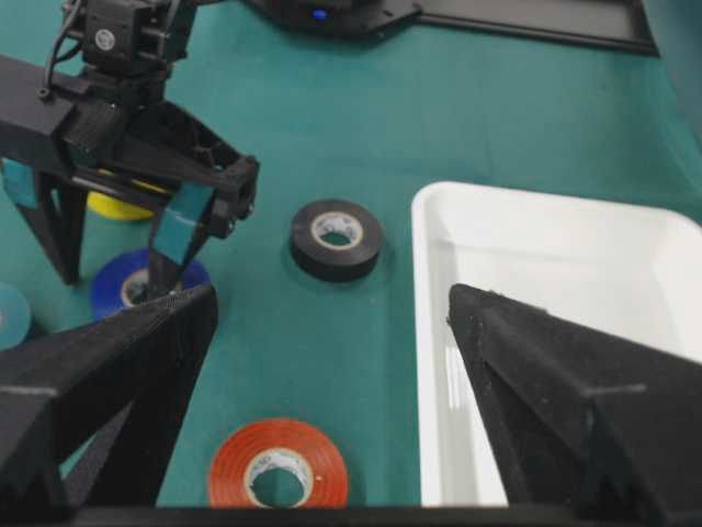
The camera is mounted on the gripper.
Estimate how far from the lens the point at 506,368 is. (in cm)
12.0 cm.
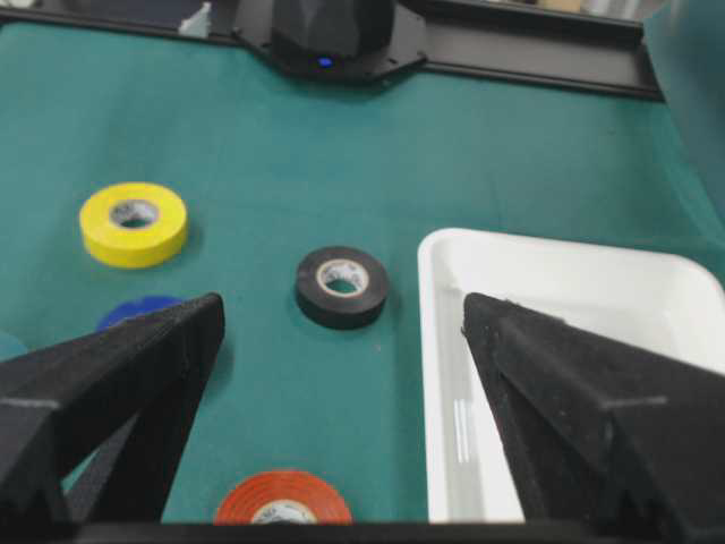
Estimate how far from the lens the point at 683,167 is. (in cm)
69.9 cm.
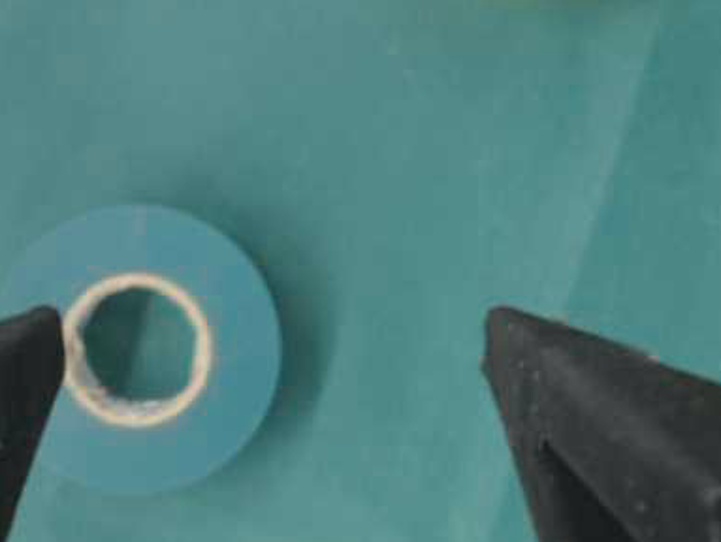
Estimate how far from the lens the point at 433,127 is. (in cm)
30.5 cm.
